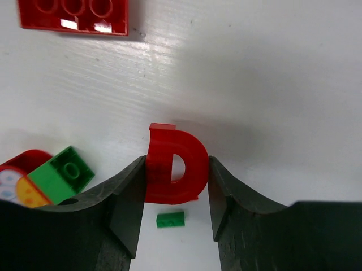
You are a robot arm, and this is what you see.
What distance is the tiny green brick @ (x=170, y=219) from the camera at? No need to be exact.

19cm

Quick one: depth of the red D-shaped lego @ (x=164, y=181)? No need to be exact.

14cm

